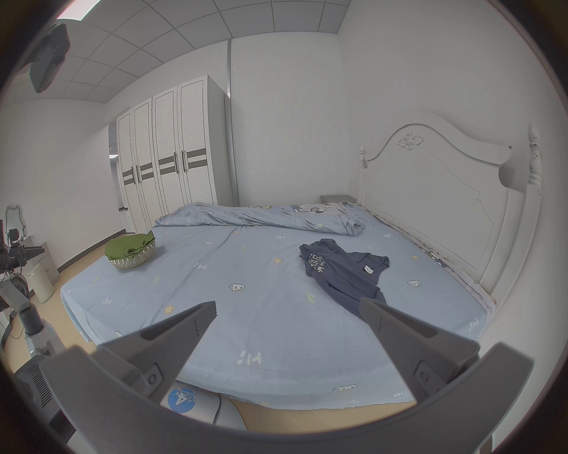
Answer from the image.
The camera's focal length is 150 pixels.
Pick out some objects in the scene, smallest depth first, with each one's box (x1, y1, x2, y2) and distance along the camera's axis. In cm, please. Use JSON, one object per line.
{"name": "dark blue shirt", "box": [300, 239, 389, 319], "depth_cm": 45.6}
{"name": "light blue blanket", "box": [155, 203, 364, 236], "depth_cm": 79.4}
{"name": "white wardrobe", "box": [117, 76, 234, 233], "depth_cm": 140.8}
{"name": "gray nightstand", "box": [320, 195, 356, 203], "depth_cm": 174.4}

